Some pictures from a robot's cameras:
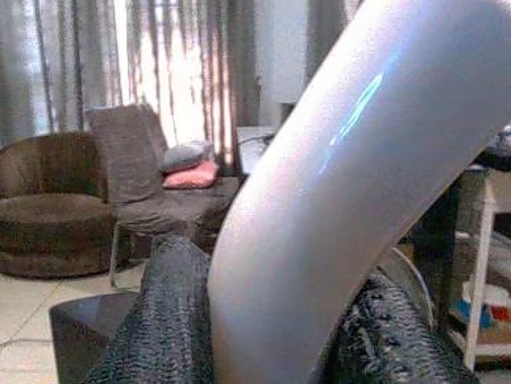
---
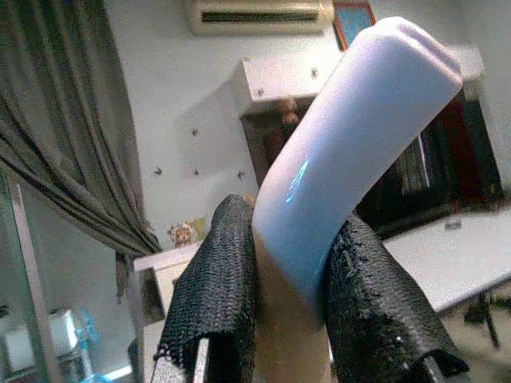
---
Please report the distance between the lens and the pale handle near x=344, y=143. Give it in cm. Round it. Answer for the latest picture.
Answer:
7 cm
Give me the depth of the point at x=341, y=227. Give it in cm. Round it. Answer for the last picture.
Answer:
7 cm
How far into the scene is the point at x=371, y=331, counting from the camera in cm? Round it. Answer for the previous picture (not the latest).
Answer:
7 cm
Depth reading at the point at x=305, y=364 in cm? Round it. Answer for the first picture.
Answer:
7 cm
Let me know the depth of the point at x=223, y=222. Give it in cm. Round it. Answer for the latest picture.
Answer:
8 cm
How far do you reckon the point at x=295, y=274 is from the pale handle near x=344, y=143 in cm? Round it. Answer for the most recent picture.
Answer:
3 cm
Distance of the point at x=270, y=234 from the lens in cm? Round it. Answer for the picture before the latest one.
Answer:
7 cm
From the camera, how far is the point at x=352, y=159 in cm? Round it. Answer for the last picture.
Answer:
7 cm
